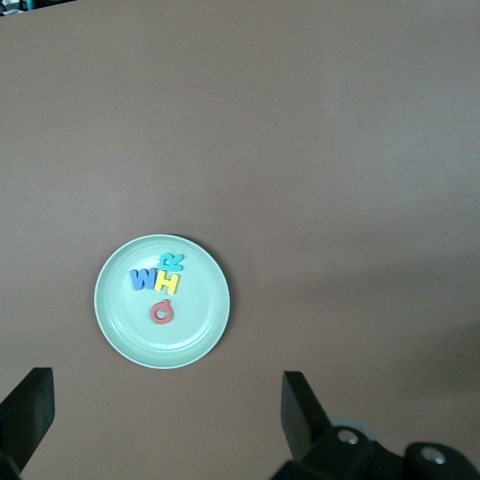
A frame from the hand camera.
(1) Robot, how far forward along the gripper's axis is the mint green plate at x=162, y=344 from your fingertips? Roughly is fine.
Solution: 42 cm
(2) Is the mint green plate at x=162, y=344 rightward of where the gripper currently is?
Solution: no
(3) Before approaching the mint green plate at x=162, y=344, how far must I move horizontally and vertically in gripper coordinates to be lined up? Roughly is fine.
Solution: 4 cm left, then 13 cm down
